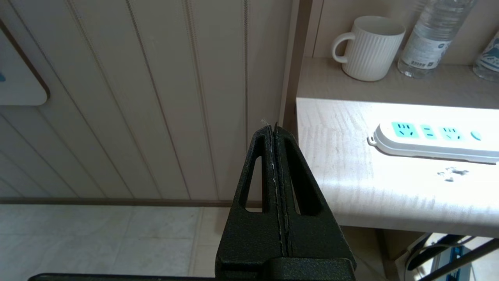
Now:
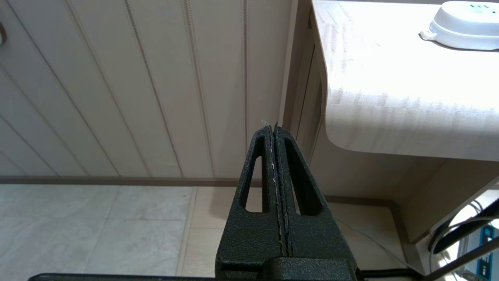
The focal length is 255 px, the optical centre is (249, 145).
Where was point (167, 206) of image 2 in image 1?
[177, 226]
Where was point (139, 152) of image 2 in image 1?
[153, 180]
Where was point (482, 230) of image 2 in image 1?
[452, 249]
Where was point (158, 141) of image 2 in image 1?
[169, 172]
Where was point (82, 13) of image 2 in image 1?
[112, 79]
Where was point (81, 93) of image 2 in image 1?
[106, 135]
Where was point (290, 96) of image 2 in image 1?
hidden
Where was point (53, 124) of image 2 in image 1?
[80, 158]
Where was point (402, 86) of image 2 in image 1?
[348, 189]
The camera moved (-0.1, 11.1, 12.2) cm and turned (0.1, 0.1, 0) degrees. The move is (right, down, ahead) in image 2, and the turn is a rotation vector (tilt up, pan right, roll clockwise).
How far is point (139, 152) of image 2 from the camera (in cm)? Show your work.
In image 1: (153, 180)
Lens distortion: small
With the camera's turn undone = (153, 180) rotated by (-0.1, -0.1, 0) degrees = (152, 180)
Shift in y = 180 − 152 = 28 px
Pixels from centre = 180 − 145 = 35 px
Depth = (focal length × move down − pixels from centre × move ahead) / shift = (255 × 11.1 − 35 × 12.2) / 28 = (2830.5 − 427) / 28 = 2403.5 / 28 = 85.8 cm
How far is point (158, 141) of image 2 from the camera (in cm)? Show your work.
In image 1: (169, 172)
Lens distortion: small
With the camera's turn undone = (169, 172) rotated by (-0.1, -0.1, 0) degrees = (168, 172)
Shift in y = 172 − 141 = 31 px
Pixels from centre = 172 − 145 = 27 px
Depth = (focal length × move down − pixels from centre × move ahead) / shift = (255 × 11.1 − 27 × 12.2) / 31 = (2830.5 − 329.4) / 31 = 2501.1 / 31 = 80.7 cm
